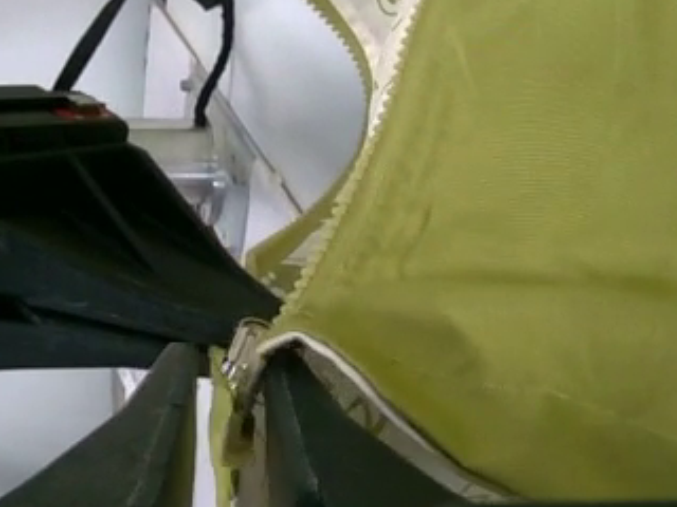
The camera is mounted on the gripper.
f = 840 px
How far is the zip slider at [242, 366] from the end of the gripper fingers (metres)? About 0.012 metres straight-line.
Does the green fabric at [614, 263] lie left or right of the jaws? Right, that's it.
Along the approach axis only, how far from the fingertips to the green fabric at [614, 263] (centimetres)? 2.1 centimetres.
